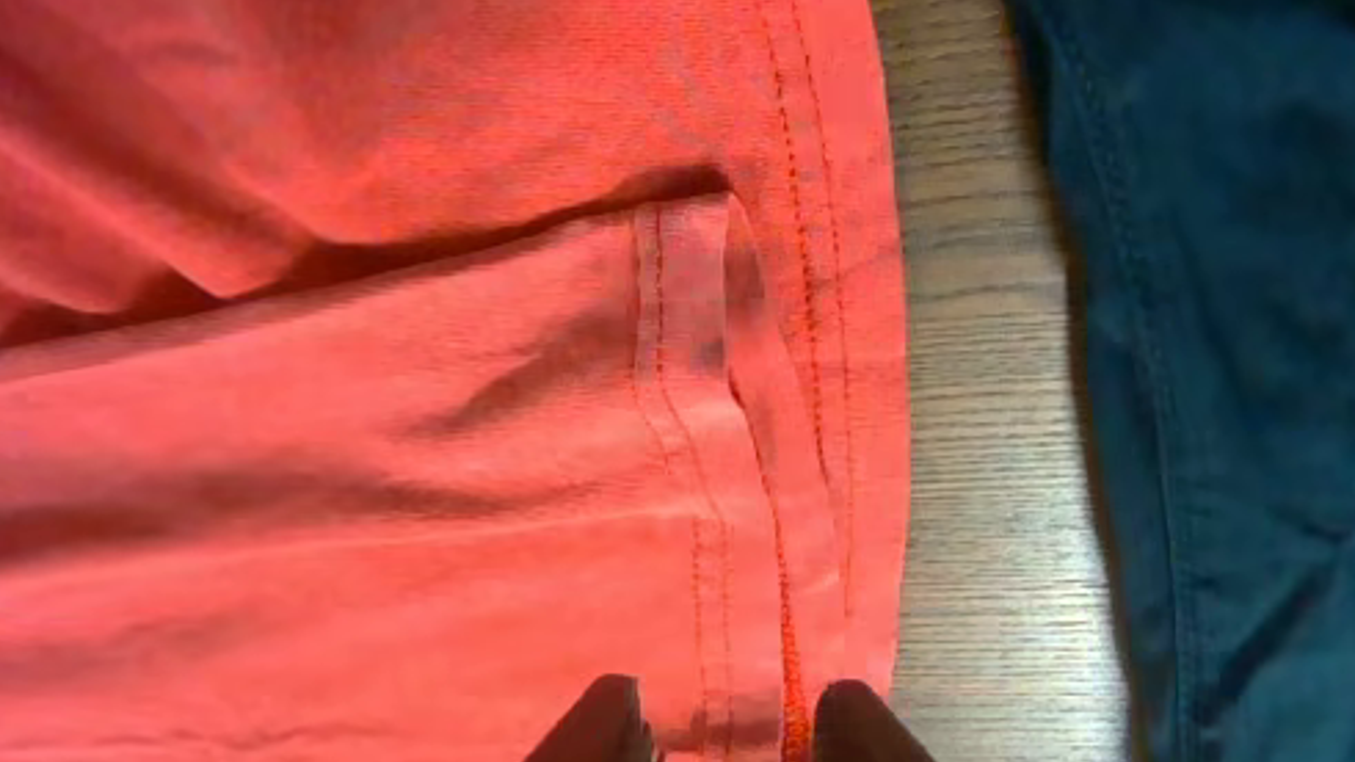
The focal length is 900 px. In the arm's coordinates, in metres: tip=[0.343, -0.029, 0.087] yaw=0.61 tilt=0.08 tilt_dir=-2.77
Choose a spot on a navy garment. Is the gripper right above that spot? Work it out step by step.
Navy garment: pixel (1326, 67)
Where the gripper would land: (765, 392)
Offset right in the picture ≈ 0.085 m
Offset up in the picture ≈ 0.061 m
Picture right, in the arm's axes = (cos(yaw), sin(yaw)) = (cos(0.61), sin(0.61)) = (0.820, 0.573)
Picture up, in the arm's axes = (-sin(yaw), cos(yaw)) = (-0.573, 0.820)
Move = offset right * picture right + offset up * picture up = 0.085 * (0.820, 0.573) + 0.061 * (-0.573, 0.820) = (0.035, 0.099) m
Goal = tip + move = (0.343, -0.029) + (0.035, 0.099) = (0.378, 0.070) m
Distance to move = sqrt(0.035^2 + 0.099^2) = 0.105 m
Lined up (within 0.02 m)? 0.105 >= 0.02, so no
